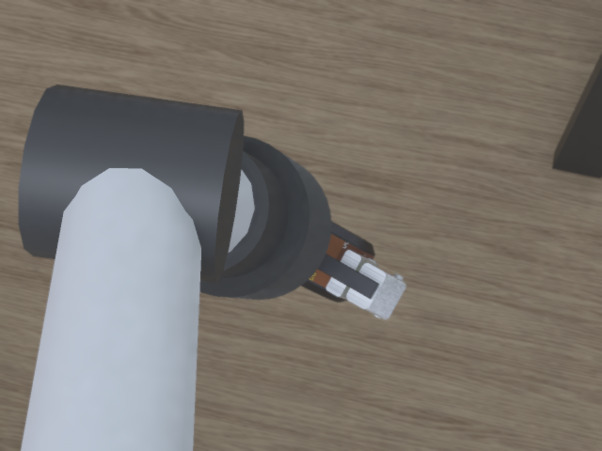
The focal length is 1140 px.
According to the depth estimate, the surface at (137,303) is 0.298 m from the camera.
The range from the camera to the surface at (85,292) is 0.301 m.
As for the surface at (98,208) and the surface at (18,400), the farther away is the surface at (18,400).
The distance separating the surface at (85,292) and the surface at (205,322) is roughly 1.412 m.
